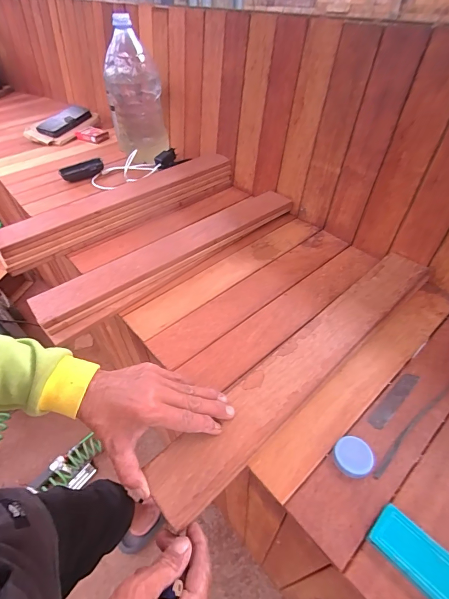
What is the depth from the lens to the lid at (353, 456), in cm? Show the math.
Edge pixels: (353, 435), (353, 477)
True size across the view ~ 4.4 cm
Size in the image = 477 - 435 = 42 px
Focal length ~ 320 px
Depth = focal length * true size / size in the image = 320 * 4.4 / 42 = 33.5 cm
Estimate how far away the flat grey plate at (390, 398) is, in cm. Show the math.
Edge pixels: (412, 374), (371, 426)
True size across the view ~ 8.0 cm
Size in the image = sqrt((412 - 371)**2 + (426 - 374)**2) = 66 px
Depth = focal length * true size / size in the image = 320 * 8.0 / 66 = 38.8 cm
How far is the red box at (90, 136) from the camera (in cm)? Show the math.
Edge pixels: (76, 131), (107, 139)
True size across the view ~ 10.4 cm
Size in the image = sqrt((107 - 76)**2 + (139 - 131)**2) = 32 px
Depth = focal length * true size / size in the image = 320 * 10.4 / 32 = 104.0 cm
